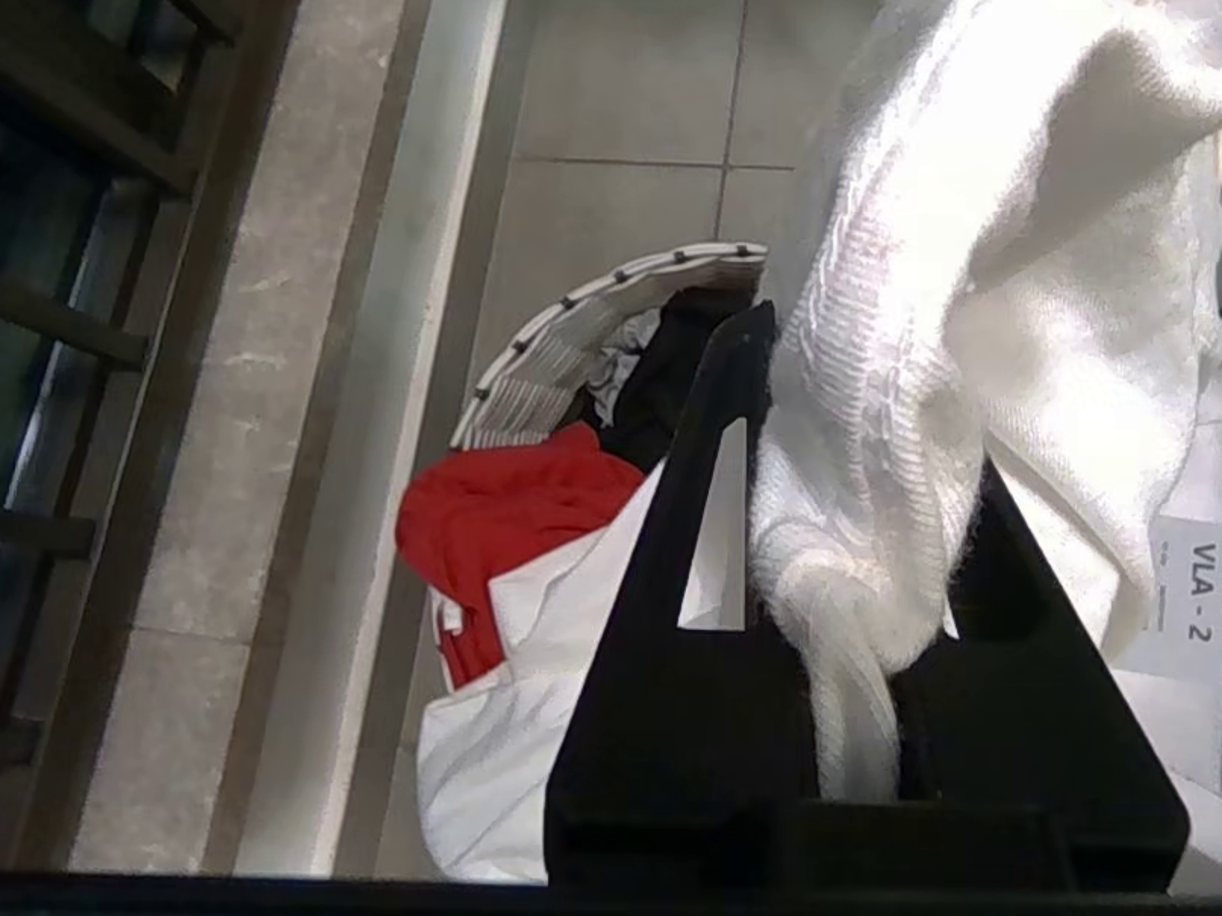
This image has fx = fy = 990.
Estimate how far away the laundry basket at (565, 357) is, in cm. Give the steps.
Physical span ≈ 21.0 cm
Opposite edges: (450, 443), (722, 242)
Span in pixels = √((722 − 450)² + (443 − 242)²) = 338 px
Depth = focal length × physical span ÷ span in pixels = 990 × 21.0 ÷ 338 = 61.5 cm
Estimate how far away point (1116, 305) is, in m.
0.129
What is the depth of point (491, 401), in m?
0.625
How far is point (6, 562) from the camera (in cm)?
62.1
